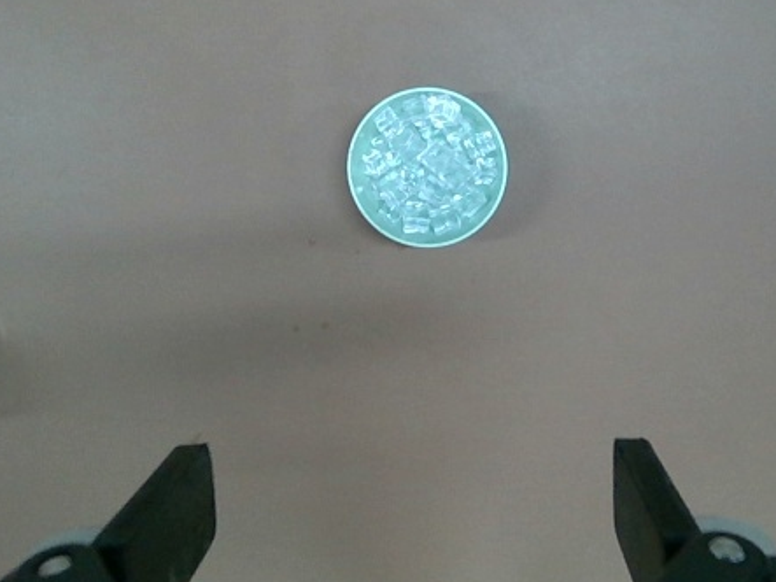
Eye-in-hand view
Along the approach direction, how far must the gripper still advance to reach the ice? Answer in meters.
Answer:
Approx. 0.428 m
